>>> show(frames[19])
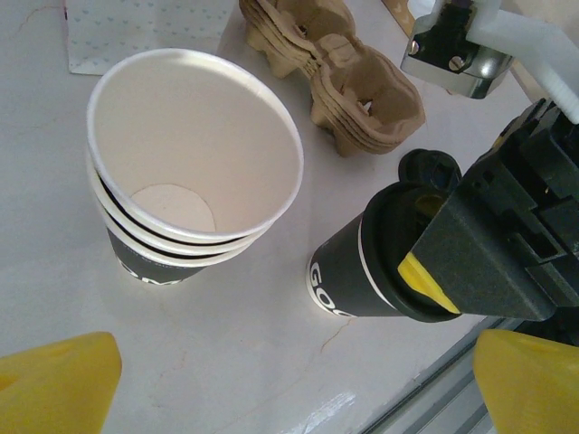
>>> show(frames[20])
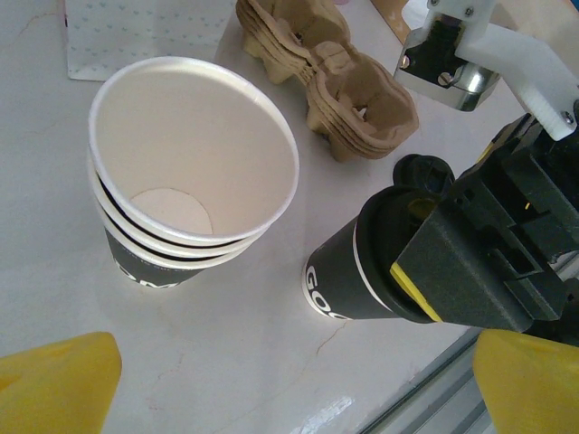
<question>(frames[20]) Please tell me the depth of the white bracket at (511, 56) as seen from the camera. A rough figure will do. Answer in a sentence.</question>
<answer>The distance between the lens and the white bracket at (511, 56) is 13cm.</answer>
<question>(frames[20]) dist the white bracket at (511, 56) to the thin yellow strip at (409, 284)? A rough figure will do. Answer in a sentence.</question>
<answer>The distance of the white bracket at (511, 56) from the thin yellow strip at (409, 284) is about 10cm.</answer>
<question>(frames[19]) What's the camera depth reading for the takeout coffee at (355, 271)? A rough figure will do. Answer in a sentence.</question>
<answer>Seen from the camera, the takeout coffee at (355, 271) lies at a depth of 22cm.</answer>
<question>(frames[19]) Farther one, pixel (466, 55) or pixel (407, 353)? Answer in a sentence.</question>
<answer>Depth comparison of pixel (466, 55) and pixel (407, 353): the farther is pixel (407, 353).</answer>
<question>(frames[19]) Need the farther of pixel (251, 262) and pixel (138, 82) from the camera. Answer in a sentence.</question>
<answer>Of pixel (251, 262) and pixel (138, 82), the more distant from the viewpoint is pixel (251, 262).</answer>
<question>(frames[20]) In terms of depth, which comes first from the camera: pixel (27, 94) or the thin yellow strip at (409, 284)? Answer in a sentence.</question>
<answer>Checking pixel (27, 94) against the thin yellow strip at (409, 284), the one with less depth is the thin yellow strip at (409, 284).</answer>
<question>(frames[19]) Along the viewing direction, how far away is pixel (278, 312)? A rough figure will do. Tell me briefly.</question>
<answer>Pixel (278, 312) is at a depth of 28cm.</answer>
